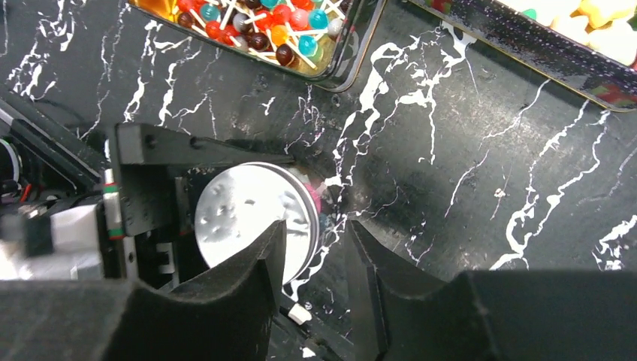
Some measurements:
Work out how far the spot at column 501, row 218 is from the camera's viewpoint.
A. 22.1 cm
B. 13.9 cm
A
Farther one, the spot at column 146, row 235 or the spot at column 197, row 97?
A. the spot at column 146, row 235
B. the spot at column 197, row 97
B
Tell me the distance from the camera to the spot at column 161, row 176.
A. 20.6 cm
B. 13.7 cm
A
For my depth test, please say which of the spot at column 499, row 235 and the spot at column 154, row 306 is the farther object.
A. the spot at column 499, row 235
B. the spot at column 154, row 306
A
